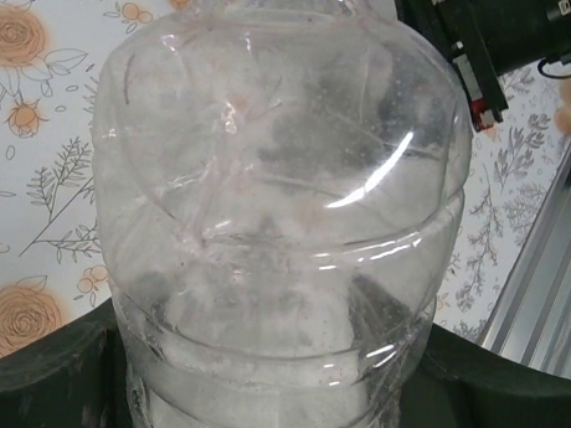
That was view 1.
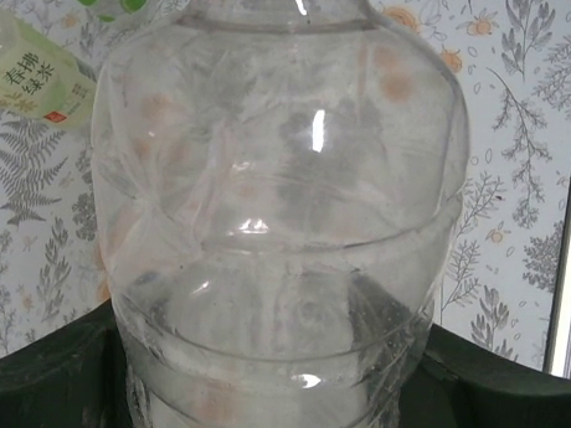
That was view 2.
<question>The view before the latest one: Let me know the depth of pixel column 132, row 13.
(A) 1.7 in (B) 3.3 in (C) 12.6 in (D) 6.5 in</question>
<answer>(C)</answer>
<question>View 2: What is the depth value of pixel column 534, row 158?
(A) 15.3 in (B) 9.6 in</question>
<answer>(A)</answer>
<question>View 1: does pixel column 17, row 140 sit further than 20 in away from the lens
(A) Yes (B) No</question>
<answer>(B)</answer>
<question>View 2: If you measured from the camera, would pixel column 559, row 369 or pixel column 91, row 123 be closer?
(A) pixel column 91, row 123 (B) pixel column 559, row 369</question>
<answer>(B)</answer>
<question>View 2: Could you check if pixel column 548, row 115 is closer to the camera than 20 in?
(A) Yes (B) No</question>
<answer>(A)</answer>
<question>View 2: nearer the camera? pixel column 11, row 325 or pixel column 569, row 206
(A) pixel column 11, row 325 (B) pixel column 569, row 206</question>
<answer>(B)</answer>
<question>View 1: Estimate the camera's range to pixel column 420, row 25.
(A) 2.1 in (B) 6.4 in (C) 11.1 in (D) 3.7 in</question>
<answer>(C)</answer>
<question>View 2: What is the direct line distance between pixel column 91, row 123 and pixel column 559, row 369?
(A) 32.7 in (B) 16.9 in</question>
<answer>(B)</answer>
